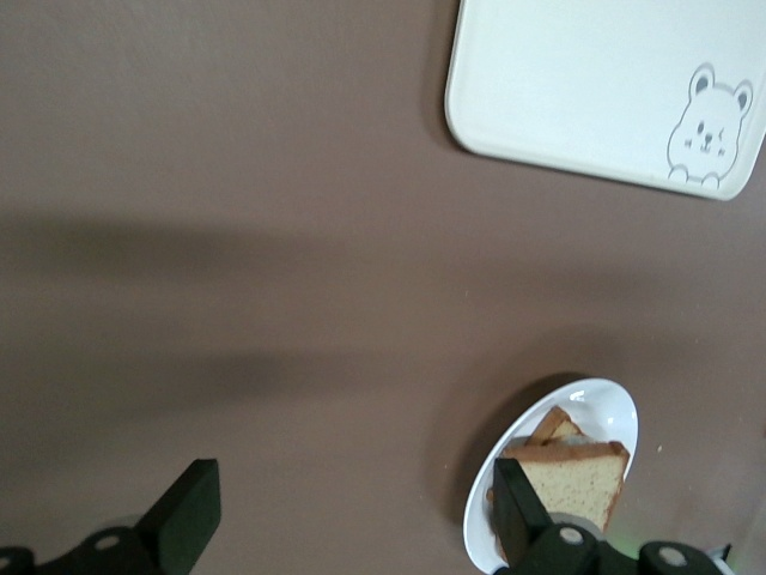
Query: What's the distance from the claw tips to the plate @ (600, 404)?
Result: 36.8 cm
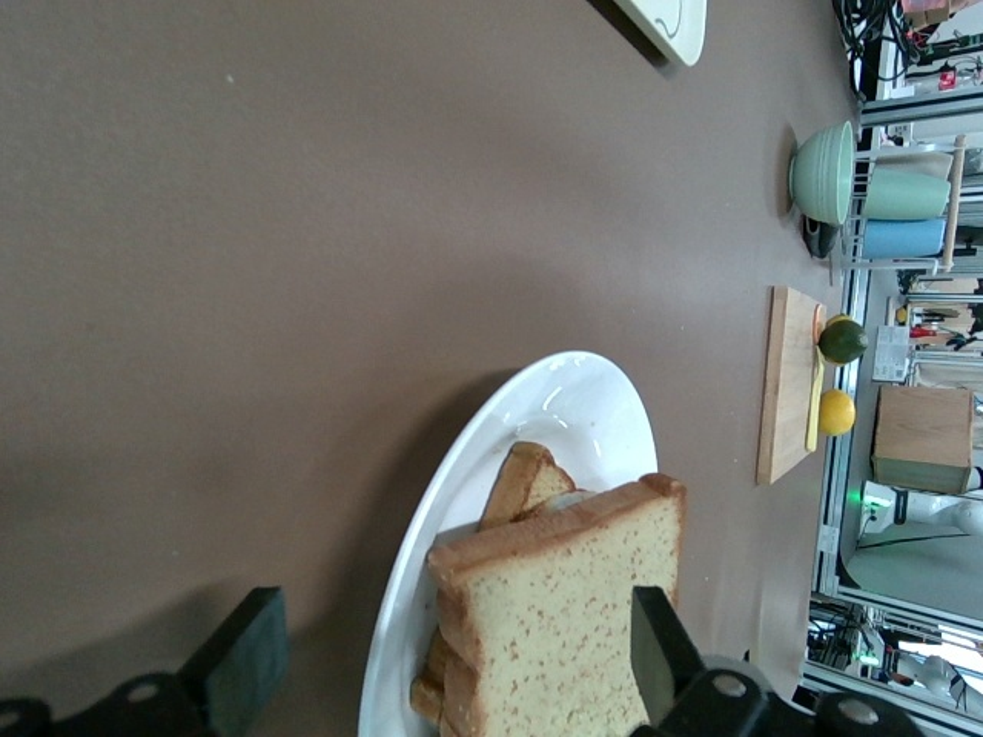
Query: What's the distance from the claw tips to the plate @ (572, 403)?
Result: 12.6 cm
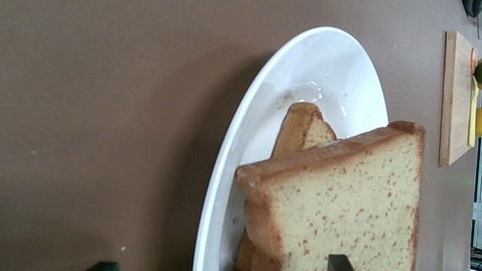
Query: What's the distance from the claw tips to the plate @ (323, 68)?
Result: 12.3 cm
